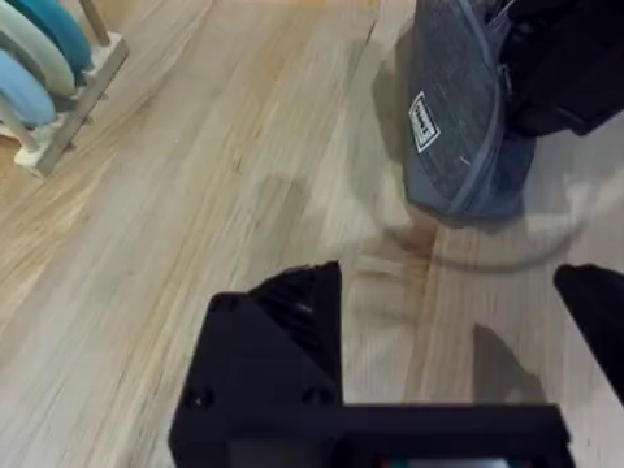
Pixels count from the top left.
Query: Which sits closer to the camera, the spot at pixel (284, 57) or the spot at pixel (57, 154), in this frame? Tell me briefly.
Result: The spot at pixel (57, 154) sits closer.
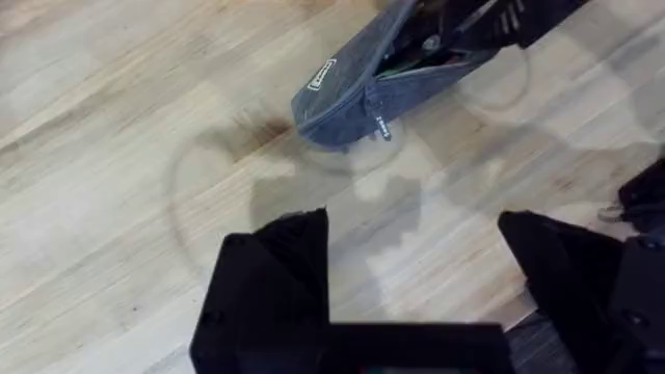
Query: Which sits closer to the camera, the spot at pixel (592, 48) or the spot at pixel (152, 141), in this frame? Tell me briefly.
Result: The spot at pixel (152, 141) sits closer.
